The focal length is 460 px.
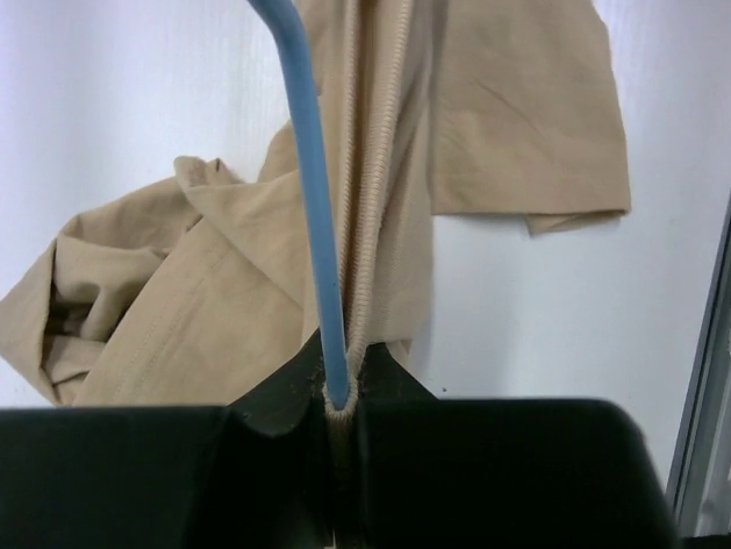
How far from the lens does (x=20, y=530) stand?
2.9cm

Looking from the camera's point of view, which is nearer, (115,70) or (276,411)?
(276,411)

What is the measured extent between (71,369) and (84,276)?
49 mm

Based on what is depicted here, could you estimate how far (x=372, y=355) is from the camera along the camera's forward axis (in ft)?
0.36

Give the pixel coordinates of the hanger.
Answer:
(312, 184)

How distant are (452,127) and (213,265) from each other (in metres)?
0.14

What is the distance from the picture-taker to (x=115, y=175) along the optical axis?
0.879 feet

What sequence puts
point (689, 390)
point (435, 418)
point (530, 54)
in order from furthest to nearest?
point (689, 390), point (530, 54), point (435, 418)

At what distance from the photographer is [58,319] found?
0.24 meters

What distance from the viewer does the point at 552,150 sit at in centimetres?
23.6

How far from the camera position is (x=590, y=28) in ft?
0.74

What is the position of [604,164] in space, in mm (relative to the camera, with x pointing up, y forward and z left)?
(57, 235, -125)

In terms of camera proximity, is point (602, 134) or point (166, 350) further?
point (602, 134)

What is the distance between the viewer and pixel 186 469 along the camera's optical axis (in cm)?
3.3

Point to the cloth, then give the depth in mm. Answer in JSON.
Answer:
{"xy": [217, 312], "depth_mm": 193}

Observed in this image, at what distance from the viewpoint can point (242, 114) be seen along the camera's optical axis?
254 mm

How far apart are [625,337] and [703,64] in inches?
5.69

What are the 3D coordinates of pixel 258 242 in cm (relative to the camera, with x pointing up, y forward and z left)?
(1.3, 18.6, 4.4)

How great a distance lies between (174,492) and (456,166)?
0.23 m
